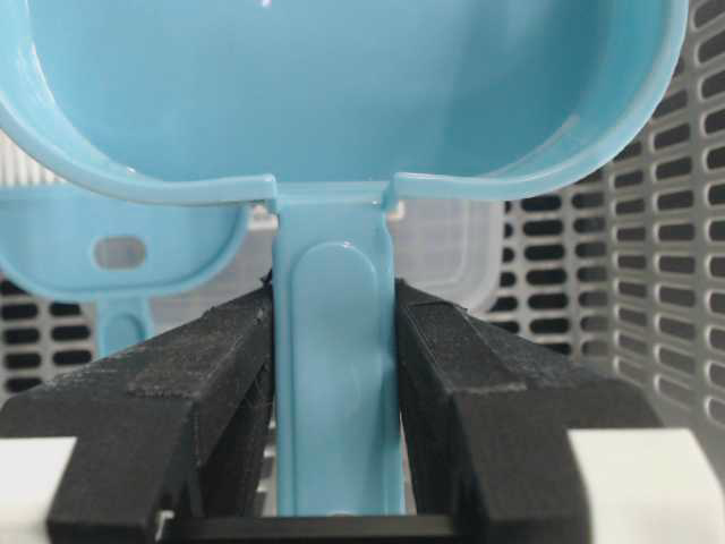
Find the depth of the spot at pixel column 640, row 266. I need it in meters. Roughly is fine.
0.38 meters

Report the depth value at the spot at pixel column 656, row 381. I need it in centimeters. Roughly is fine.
36 centimeters

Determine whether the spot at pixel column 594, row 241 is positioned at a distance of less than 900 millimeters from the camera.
yep

